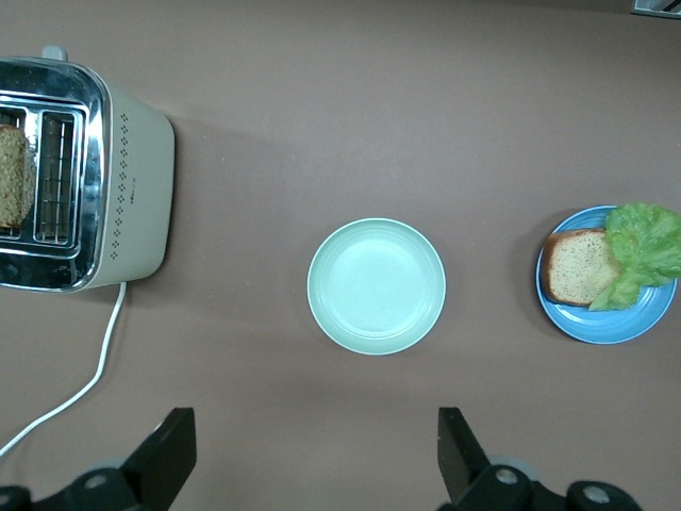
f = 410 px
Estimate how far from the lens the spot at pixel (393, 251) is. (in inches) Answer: About 24.0 in.
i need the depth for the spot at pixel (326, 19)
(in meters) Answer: About 0.597 m.
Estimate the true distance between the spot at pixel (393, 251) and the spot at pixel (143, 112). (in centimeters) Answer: About 38.1 cm.
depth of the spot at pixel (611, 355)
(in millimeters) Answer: About 615 mm.
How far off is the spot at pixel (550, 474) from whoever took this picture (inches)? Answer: About 24.7 in.
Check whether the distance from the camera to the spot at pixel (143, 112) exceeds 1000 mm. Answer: No.
